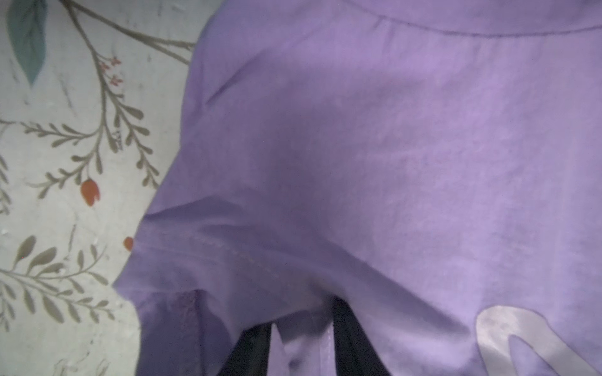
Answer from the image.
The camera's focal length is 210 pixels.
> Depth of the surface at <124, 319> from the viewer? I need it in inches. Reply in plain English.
3.9 in, roughly.
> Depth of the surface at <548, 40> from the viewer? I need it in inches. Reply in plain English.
2.9 in, roughly.
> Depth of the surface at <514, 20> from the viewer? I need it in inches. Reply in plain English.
2.9 in, roughly.
